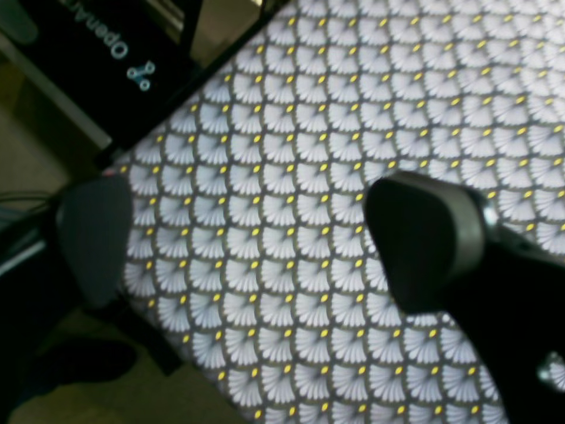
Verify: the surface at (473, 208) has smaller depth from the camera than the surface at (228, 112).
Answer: Yes
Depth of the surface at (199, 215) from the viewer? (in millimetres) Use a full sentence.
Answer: From the lens, the surface at (199, 215) is about 267 mm away.
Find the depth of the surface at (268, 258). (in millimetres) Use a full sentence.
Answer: Judging by eye, the surface at (268, 258) is 265 mm from the camera.
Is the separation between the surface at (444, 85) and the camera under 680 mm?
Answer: Yes
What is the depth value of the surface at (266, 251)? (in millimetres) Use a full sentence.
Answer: The distance between the camera and the surface at (266, 251) comes out to 266 mm.
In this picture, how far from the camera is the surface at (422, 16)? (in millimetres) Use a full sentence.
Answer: Along the camera's viewing axis, the surface at (422, 16) is 308 mm out.
